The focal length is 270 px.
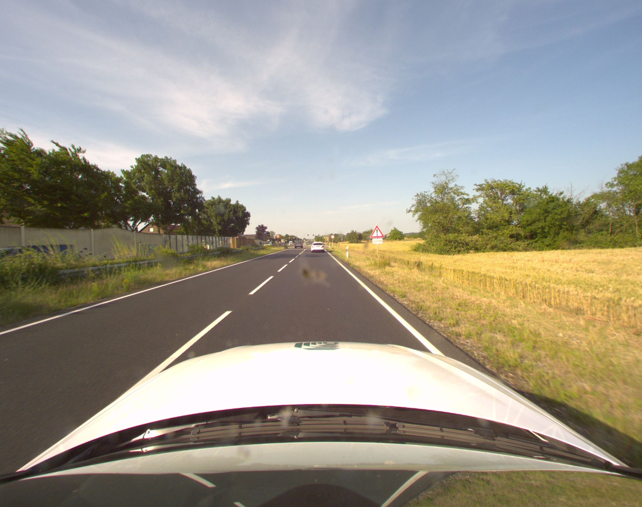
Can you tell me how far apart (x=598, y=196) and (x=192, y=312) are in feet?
159

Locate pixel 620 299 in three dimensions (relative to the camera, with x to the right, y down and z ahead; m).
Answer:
(7.08, 1.06, 6.72)

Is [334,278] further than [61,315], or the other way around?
[334,278]

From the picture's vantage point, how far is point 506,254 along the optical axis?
20841 mm

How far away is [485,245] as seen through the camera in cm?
2543

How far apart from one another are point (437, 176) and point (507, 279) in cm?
2159

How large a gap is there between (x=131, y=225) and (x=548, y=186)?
1969 inches

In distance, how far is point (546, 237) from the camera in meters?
27.1

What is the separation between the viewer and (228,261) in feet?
67.0

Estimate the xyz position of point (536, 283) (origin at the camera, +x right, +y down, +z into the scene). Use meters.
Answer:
(7.24, 0.96, 9.41)

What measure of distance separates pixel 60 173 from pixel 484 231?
1693 inches

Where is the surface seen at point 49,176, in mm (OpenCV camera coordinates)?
(-25884, -7284, 24652)

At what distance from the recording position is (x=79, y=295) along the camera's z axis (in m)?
7.73

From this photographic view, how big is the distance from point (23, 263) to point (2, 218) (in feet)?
81.1

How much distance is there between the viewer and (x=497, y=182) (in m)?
31.2

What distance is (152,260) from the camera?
14067 mm

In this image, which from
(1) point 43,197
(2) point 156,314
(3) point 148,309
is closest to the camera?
(2) point 156,314

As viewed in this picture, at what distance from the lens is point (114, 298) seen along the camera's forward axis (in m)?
7.70

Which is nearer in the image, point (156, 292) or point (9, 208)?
point (156, 292)

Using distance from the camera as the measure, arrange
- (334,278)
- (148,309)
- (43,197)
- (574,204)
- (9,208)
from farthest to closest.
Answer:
(574,204) > (43,197) > (9,208) > (334,278) > (148,309)

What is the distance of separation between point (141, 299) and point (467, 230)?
28069mm

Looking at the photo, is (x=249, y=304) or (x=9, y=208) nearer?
(x=249, y=304)

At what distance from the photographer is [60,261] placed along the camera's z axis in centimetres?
883
